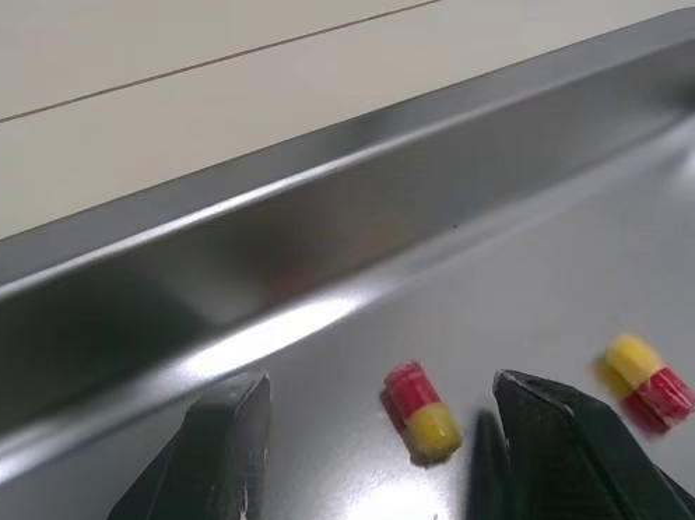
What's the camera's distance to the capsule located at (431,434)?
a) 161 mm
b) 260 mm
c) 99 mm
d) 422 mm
c
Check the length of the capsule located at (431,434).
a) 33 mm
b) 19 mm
b
